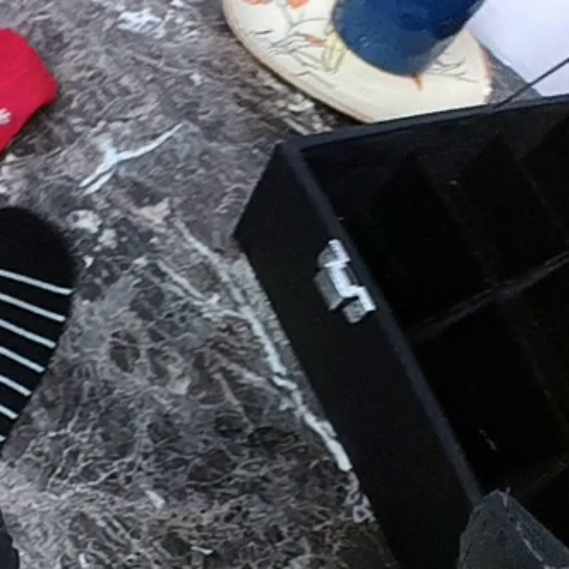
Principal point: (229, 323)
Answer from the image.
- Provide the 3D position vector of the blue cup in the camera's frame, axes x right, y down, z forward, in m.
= (0.105, -0.192, 0.313)
